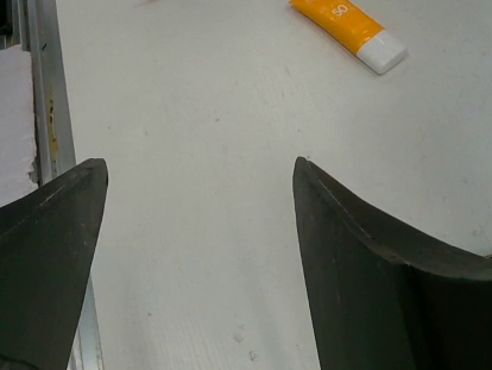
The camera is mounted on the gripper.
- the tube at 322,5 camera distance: 434 mm
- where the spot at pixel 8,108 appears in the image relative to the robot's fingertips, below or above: above
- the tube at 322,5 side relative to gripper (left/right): right
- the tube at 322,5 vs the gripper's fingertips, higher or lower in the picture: higher
